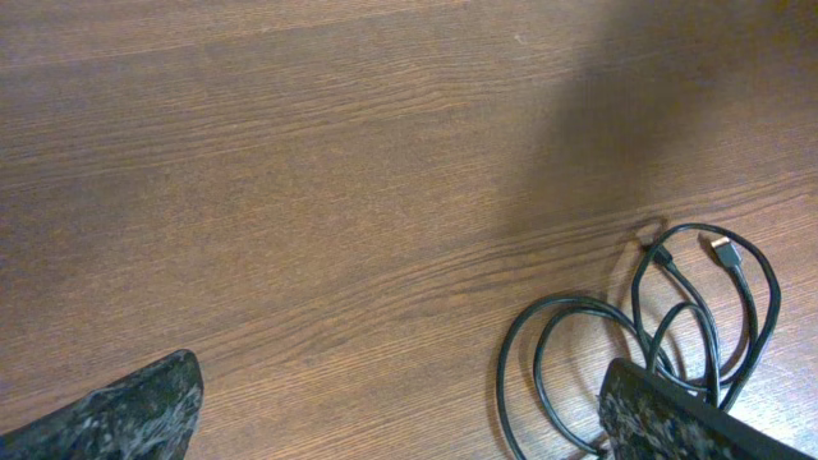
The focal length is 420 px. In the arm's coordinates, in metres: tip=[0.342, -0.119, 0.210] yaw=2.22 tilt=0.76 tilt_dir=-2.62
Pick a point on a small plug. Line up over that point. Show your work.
Small plug: at (725, 249)
Where the gripper would land: (370, 363)
Error right in the image: about 0.311 m
Error up in the image: about 0.097 m
Image right, in the arm's axes = (cos(yaw), sin(yaw)) = (cos(2.22), sin(2.22)) = (-0.605, 0.797)
Image up, in the arm's axes = (-sin(yaw), cos(yaw)) = (-0.797, -0.605)
Move = error right * image right + error up * image up = 0.311 * (-0.605, 0.797) + 0.097 * (-0.797, -0.605) = (-0.265, 0.189) m
Target = tip + move = (0.342, -0.119) + (-0.265, 0.189) = (0.077, 0.070) m
Length of the move = sqrt((-0.265)^2 + 0.189^2) = 0.325 m
Lined up already (within 0.02 m)? 0.325 >= 0.02, so no
